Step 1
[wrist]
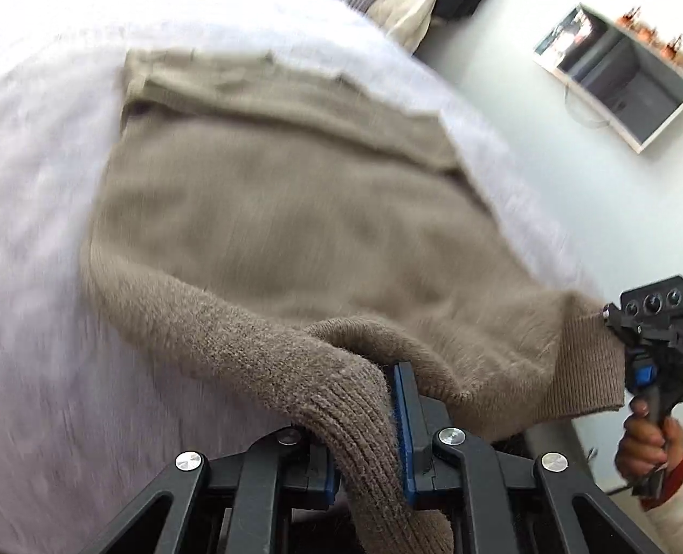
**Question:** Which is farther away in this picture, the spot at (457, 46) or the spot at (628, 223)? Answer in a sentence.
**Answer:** Of the spot at (457, 46) and the spot at (628, 223), the more distant from the viewpoint is the spot at (457, 46).

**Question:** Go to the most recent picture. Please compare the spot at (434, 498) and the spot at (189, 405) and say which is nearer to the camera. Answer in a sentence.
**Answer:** Looking at the spot at (434, 498) and the spot at (189, 405), what sits nearer the lens is the spot at (434, 498).

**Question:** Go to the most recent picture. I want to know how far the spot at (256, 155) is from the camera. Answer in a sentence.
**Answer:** The camera is separated from the spot at (256, 155) by 22.1 centimetres.

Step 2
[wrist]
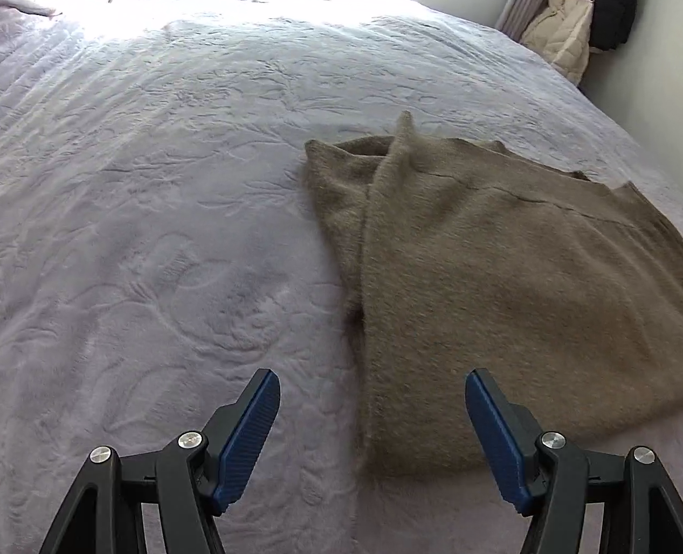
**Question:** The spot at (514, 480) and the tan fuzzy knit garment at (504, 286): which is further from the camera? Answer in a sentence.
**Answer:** Given the spot at (514, 480) and the tan fuzzy knit garment at (504, 286), the farther one from the lens is the tan fuzzy knit garment at (504, 286).

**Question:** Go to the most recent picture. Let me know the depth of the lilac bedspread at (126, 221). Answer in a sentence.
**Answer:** The camera sees the lilac bedspread at (126, 221) at a depth of 18.3 centimetres.

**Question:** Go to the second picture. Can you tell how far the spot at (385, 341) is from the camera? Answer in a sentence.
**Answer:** The range from the camera to the spot at (385, 341) is 14.7 centimetres.

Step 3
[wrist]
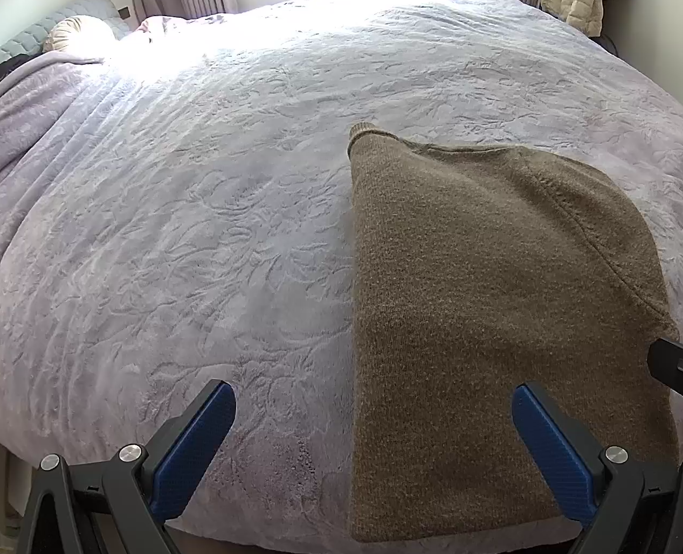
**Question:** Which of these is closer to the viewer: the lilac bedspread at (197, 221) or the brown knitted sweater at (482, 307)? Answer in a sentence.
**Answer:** Of the brown knitted sweater at (482, 307) and the lilac bedspread at (197, 221), the one nearer the lens is the brown knitted sweater.

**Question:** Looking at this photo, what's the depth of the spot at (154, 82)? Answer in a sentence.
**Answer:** Looking through the camera, the spot at (154, 82) is about 65.1 centimetres away.

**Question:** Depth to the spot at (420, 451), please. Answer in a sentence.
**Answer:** From the lens, the spot at (420, 451) is about 11.9 centimetres away.

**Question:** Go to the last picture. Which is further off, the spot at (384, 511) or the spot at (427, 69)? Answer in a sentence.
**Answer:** Of the spot at (384, 511) and the spot at (427, 69), the one sitting further away is the spot at (427, 69).

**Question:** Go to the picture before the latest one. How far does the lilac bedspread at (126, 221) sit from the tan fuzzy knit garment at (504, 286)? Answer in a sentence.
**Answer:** Taking depth into account, the tan fuzzy knit garment at (504, 286) and the lilac bedspread at (126, 221) are 24.3 centimetres apart.

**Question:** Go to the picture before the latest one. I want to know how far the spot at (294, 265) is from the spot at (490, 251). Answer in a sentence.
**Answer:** As the crow flies, the spot at (294, 265) to the spot at (490, 251) is 12.4 centimetres.

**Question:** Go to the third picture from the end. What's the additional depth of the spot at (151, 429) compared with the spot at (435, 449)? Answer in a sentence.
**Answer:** Measured from the camera, the spot at (151, 429) sits behind the spot at (435, 449) by 5.4 centimetres.

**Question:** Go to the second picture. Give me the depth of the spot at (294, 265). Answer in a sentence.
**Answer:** The distance between the lens and the spot at (294, 265) is 18.2 centimetres.

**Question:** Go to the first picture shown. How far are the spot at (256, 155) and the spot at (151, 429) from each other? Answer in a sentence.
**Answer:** The estimated distance from the spot at (151, 429) to the spot at (256, 155) is 18.5 centimetres.

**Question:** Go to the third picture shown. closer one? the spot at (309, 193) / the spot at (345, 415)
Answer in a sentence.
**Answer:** Checking the spot at (309, 193) against the spot at (345, 415), the one with less depth is the spot at (345, 415).

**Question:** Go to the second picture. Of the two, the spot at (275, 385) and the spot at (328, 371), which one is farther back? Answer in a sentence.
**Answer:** Comparing how far the spot at (275, 385) and the spot at (328, 371) are from the camera, the farther is the spot at (328, 371).

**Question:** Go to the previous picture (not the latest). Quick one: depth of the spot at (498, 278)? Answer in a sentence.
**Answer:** The distance from the camera to the spot at (498, 278) is 18.7 centimetres.

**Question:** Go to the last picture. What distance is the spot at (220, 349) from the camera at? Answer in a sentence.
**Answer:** The spot at (220, 349) appears at a camera distance of 20.7 centimetres.

